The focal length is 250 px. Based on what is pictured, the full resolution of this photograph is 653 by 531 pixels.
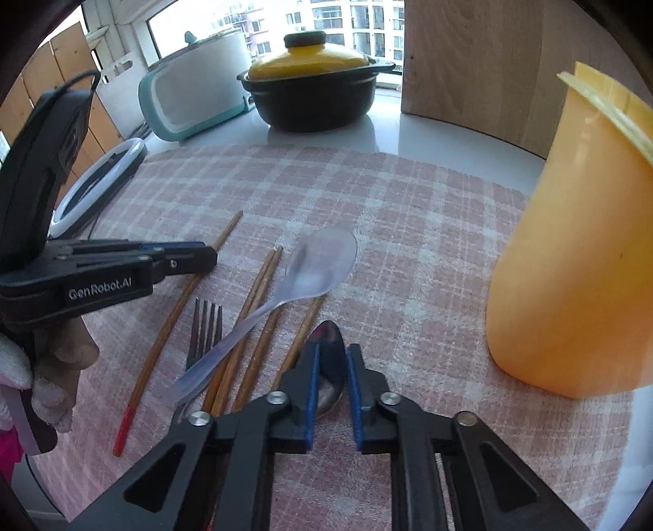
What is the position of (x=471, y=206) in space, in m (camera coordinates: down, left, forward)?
(-0.063, -0.117, 0.175)

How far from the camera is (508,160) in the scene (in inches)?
8.35

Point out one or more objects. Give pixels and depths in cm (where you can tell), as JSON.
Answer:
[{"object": "white ring light", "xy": [97, 188]}, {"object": "metal spoon", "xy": [328, 343], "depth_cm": 11.7}, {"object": "metal fork", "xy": [205, 326], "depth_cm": 14.7}, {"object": "orange cup", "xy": [571, 266]}, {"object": "clear plastic spoon", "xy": [318, 266]}]

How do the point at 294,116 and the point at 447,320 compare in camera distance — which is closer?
the point at 447,320

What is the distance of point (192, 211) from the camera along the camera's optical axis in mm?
205

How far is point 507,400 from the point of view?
0.349ft

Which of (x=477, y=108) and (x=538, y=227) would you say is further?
(x=477, y=108)

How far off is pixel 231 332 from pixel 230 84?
36.2cm

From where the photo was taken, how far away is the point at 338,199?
0.189 metres

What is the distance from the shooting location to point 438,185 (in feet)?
0.621

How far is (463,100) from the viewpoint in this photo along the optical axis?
22.0 cm

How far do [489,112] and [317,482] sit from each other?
0.401 metres

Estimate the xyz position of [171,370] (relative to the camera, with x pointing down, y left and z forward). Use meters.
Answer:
(0.057, 0.103, 0.136)

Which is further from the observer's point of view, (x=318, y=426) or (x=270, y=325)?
(x=270, y=325)

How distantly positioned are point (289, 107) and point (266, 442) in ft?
0.937

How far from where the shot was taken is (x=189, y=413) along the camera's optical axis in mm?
120

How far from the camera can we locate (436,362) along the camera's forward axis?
0.409 feet

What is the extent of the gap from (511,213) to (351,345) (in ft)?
0.595
